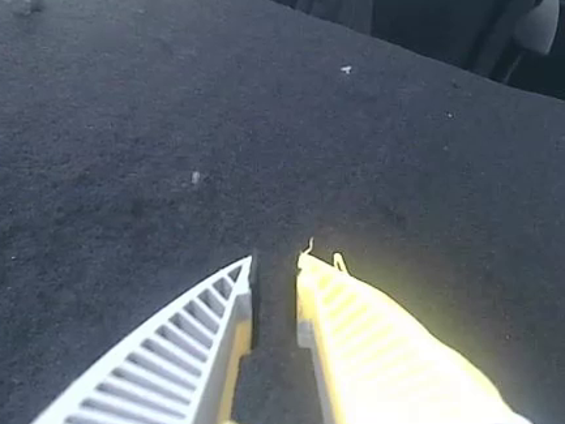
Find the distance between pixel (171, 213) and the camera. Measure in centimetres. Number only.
32.6

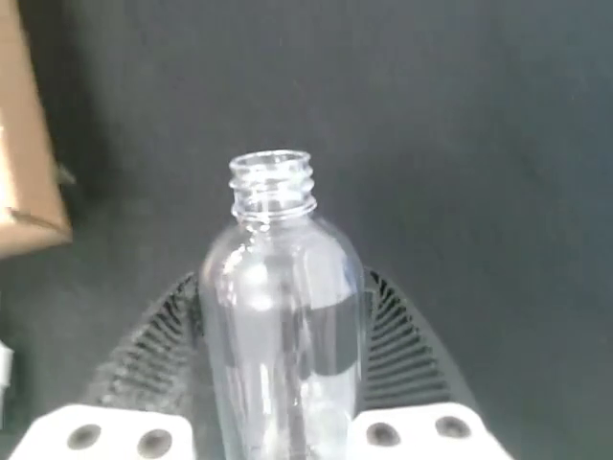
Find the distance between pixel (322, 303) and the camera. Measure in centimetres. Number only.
11.2

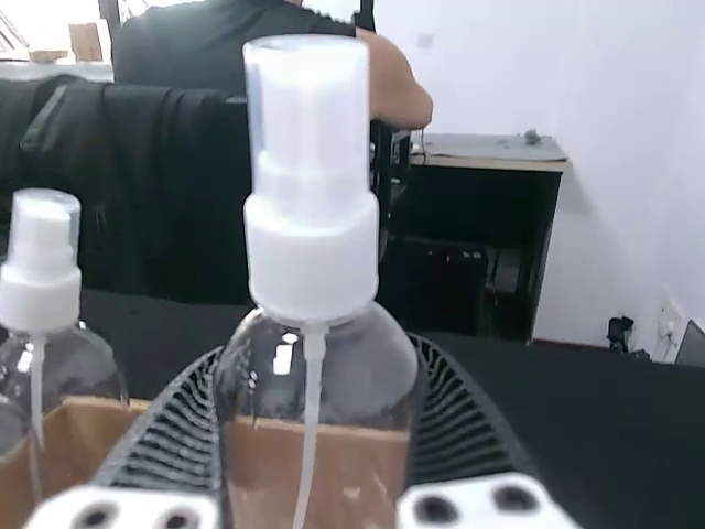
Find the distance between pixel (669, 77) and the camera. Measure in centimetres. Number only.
134.6

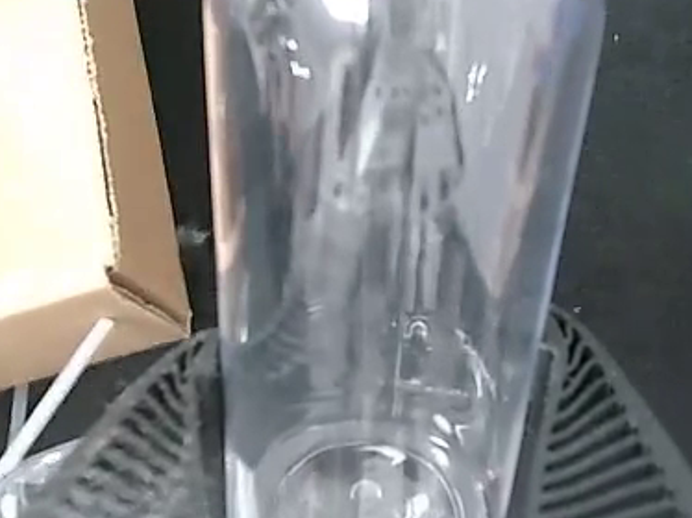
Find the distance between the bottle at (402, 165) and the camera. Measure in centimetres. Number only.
12.0

